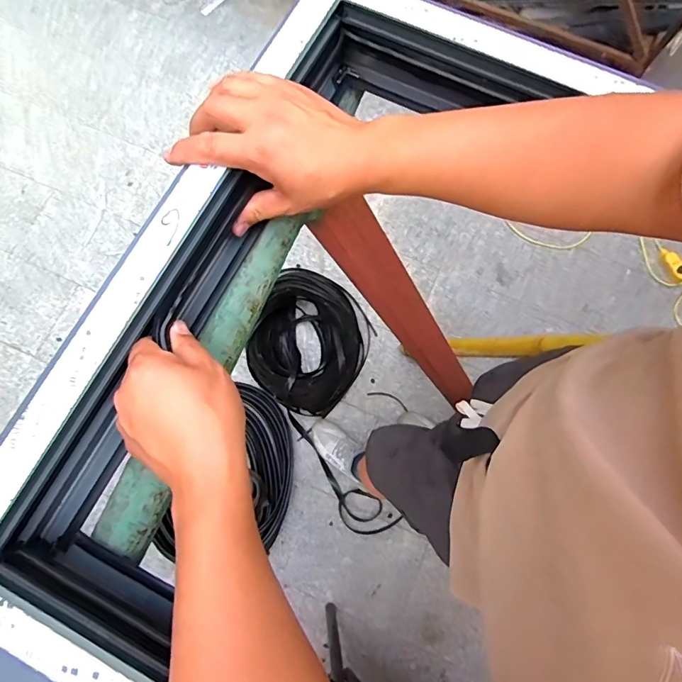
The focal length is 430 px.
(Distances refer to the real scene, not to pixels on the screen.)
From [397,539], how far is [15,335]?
4.814 feet

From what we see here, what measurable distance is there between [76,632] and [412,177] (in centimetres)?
42.6

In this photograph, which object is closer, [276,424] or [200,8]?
[276,424]

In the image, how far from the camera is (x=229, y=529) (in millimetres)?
281

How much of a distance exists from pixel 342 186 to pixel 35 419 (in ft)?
1.020

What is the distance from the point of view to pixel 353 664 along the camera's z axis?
125.0cm

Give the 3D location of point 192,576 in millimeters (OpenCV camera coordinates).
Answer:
(-95, 150, 274)

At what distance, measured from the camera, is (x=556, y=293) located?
1560mm

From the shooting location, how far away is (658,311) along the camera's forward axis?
1497mm

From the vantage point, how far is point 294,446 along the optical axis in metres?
1.403

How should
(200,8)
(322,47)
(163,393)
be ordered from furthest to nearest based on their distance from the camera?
(200,8)
(322,47)
(163,393)

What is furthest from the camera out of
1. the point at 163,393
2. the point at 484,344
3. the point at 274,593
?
the point at 484,344

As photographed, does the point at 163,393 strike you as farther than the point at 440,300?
No

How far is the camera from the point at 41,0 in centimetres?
184.8

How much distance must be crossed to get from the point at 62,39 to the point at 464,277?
1929 mm

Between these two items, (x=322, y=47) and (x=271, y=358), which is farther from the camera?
(x=271, y=358)

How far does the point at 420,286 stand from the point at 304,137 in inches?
47.54

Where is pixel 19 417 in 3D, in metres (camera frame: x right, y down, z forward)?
(-0.245, 0.059, 0.327)

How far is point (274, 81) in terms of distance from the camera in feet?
1.222

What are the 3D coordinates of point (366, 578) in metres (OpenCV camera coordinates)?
(0.080, 0.734, 1.329)

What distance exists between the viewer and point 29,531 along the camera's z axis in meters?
0.357

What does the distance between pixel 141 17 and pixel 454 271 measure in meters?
1.734

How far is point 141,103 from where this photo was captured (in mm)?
1716
